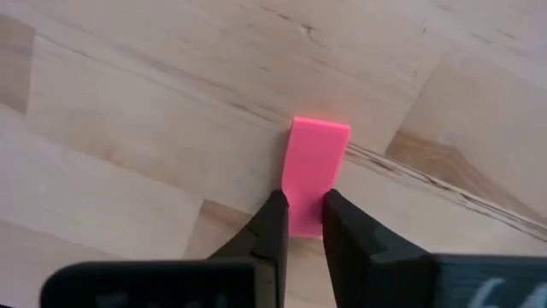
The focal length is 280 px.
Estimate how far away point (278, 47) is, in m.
0.087
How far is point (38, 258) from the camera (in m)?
0.119
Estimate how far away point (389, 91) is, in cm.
9.2
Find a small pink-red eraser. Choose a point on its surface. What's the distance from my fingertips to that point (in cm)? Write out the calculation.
Where the fingertips would meet: at (305, 203), depth ≈ 10.9 cm
Small pink-red eraser: at (318, 137), depth ≈ 9.5 cm
Forward = object depth - fingertip depth = 9.5 - 10.9 = -1.4 cm
Right of the fingertips ≈ 0.3 cm
Down from the fingertips ≈ -2.5 cm
Straight-line distance = √(forward² + right² + down²) = √((-1.4)² + 0.3² + (-2.5)²) = 2.9 cm
